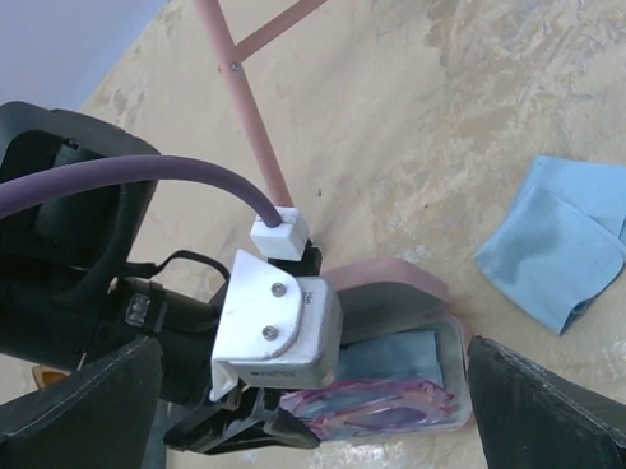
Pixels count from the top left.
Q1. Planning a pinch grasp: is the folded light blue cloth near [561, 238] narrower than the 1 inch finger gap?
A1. nope

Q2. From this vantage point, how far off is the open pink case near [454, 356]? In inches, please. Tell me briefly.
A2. Around 12.8 inches.

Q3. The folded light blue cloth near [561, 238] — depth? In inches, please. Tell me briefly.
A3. Somewhere near 11.8 inches.

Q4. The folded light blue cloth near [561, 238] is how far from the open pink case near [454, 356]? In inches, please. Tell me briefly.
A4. It's about 3.5 inches.

